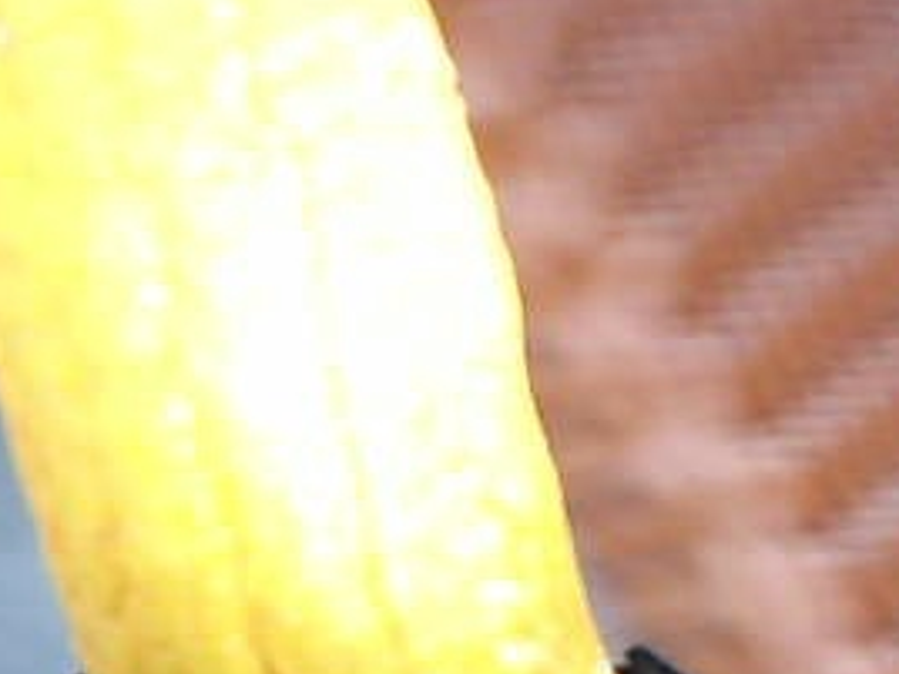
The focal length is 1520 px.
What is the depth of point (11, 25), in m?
0.120
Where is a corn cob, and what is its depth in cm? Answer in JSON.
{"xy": [290, 430], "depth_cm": 12.1}
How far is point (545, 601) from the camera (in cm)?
13.1
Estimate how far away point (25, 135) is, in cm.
12.0
